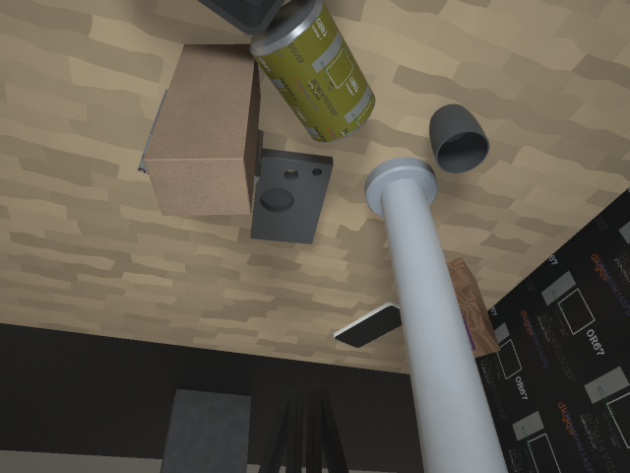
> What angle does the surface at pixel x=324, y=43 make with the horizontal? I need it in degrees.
approximately 44 degrees
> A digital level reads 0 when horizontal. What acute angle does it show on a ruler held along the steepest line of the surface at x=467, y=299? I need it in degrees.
approximately 90 degrees
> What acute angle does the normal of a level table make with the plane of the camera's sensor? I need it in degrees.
approximately 42 degrees
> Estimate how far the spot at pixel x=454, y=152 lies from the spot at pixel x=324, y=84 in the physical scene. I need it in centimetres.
approximately 19.3cm
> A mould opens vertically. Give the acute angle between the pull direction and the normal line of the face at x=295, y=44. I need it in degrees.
approximately 12 degrees
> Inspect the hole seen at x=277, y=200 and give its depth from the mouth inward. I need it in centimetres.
approximately 1.1cm
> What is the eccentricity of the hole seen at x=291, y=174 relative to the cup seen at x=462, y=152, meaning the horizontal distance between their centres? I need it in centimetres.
approximately 18.8cm
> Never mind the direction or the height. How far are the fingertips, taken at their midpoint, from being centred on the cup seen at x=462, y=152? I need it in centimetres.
approximately 23.5cm
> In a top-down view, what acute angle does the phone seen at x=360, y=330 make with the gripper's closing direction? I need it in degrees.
approximately 50 degrees
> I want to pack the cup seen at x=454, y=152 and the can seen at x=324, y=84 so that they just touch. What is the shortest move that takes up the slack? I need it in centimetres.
approximately 7.9cm
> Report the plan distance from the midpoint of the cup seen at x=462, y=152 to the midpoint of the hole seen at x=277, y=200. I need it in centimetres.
approximately 22.1cm
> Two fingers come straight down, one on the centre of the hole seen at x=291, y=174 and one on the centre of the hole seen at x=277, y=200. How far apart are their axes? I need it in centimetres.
approximately 4.5cm
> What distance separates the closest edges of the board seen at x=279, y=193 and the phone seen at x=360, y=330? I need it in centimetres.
approximately 21.6cm
